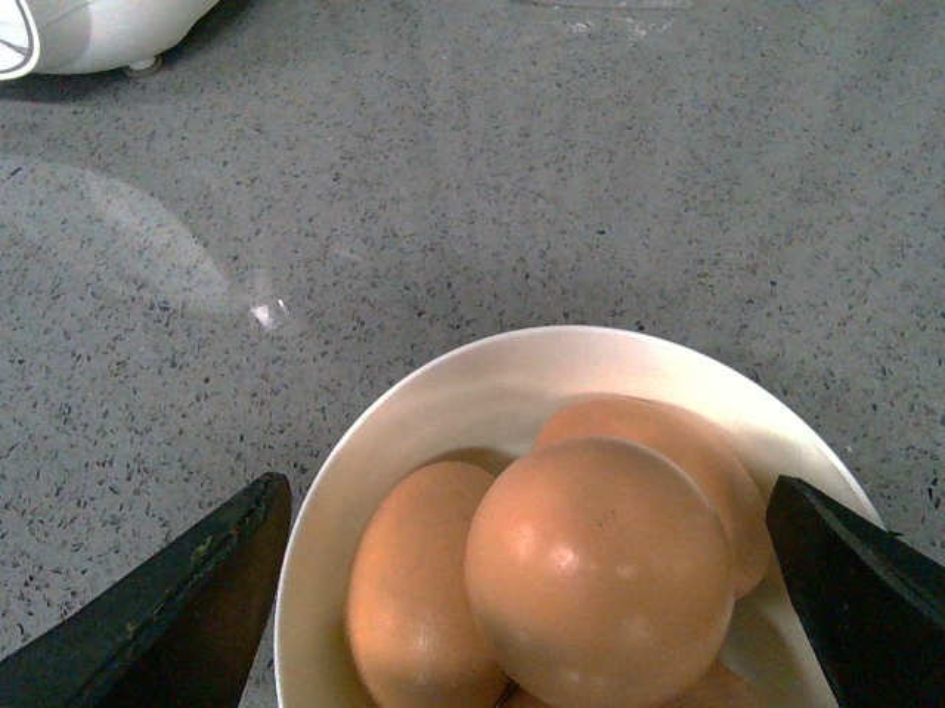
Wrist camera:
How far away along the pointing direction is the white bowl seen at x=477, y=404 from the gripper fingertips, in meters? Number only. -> 0.040
